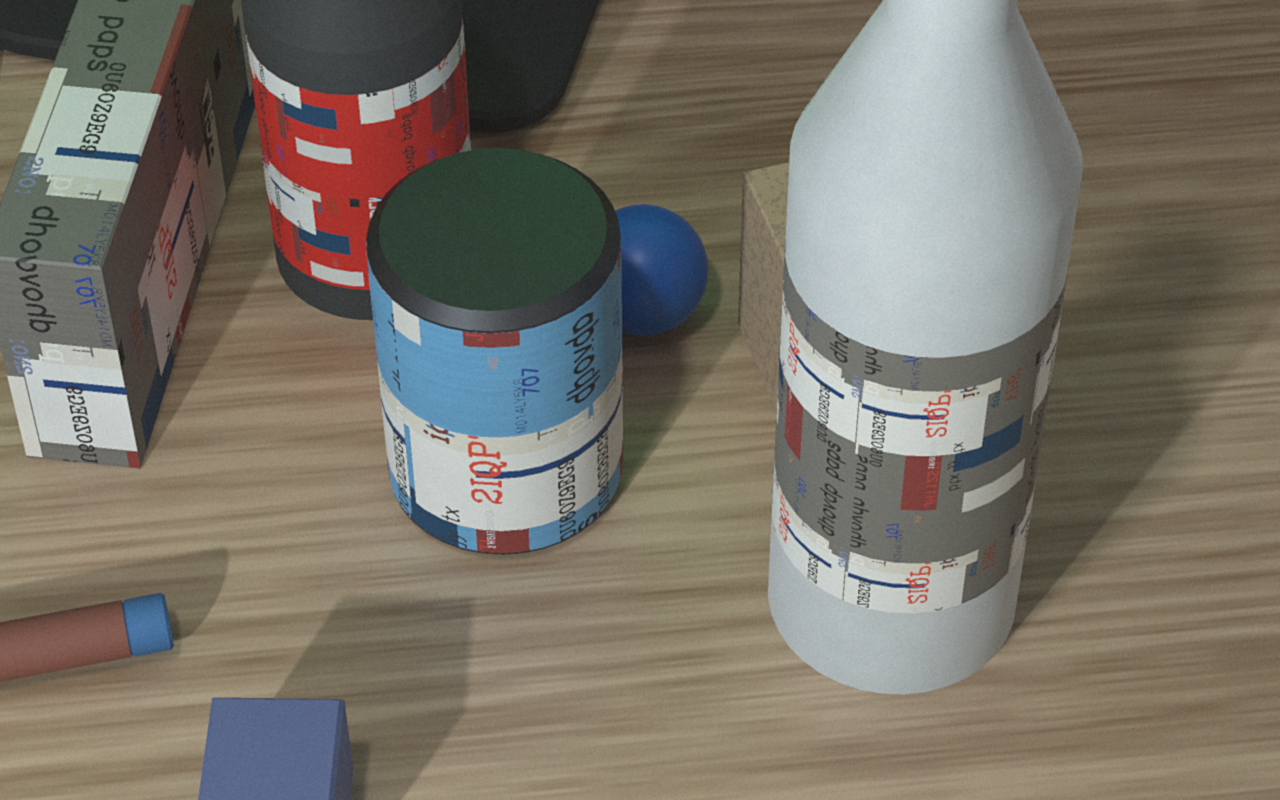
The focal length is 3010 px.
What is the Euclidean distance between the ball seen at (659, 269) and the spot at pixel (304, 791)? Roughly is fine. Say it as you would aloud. Nine inches.
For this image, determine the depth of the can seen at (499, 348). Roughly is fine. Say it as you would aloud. Thirty-four inches.
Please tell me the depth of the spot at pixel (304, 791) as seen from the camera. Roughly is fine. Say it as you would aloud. Thirty-three inches.
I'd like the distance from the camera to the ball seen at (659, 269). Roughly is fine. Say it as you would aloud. Thirty-eight inches.
